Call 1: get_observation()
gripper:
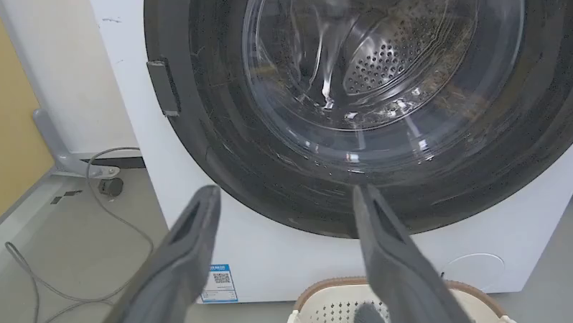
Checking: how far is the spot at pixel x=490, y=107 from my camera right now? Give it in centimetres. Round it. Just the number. 41
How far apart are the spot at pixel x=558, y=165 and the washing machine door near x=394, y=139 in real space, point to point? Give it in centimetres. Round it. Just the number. 23
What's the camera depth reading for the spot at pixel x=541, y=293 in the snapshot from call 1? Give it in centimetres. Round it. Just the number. 64
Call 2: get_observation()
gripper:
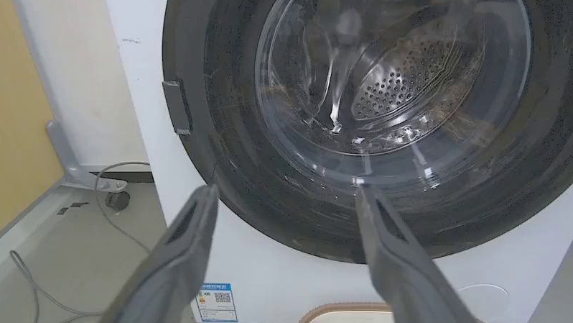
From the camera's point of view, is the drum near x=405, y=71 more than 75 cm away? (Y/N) N.
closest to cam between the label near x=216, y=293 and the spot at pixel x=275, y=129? spot at pixel x=275, y=129
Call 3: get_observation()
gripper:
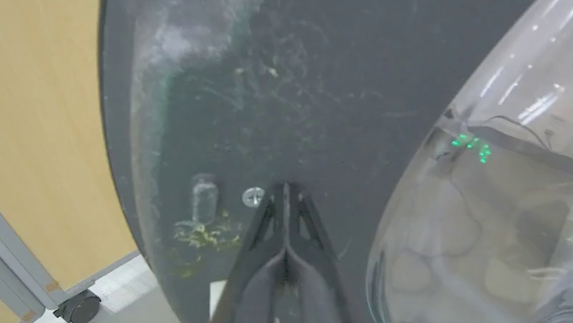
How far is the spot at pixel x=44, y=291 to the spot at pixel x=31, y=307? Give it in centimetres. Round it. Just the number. 3
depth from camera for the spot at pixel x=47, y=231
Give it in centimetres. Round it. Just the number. 52
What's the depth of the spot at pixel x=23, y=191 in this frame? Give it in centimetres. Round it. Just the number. 48
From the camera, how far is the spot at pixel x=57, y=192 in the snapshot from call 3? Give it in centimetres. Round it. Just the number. 51
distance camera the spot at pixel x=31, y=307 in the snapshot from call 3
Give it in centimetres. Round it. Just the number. 57
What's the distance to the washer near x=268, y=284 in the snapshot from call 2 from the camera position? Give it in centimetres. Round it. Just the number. 58
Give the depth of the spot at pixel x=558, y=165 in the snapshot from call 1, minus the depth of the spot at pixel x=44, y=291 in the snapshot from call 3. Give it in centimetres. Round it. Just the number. -11
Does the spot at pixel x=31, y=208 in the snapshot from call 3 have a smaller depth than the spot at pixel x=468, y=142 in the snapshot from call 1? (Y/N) N.
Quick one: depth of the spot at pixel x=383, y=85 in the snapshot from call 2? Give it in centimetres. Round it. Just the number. 45
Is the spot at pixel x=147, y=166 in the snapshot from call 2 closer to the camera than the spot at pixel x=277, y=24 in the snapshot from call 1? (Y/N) N.
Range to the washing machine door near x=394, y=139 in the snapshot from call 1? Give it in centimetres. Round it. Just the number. 48
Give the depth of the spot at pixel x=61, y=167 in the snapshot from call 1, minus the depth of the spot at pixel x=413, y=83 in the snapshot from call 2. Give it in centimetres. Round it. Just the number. 61
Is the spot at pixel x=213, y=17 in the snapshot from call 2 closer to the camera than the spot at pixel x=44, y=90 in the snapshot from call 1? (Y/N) Y.
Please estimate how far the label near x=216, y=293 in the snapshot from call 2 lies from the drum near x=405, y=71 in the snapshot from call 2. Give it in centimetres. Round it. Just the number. 46
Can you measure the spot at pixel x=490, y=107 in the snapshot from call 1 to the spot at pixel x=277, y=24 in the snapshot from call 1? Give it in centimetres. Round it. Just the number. 27
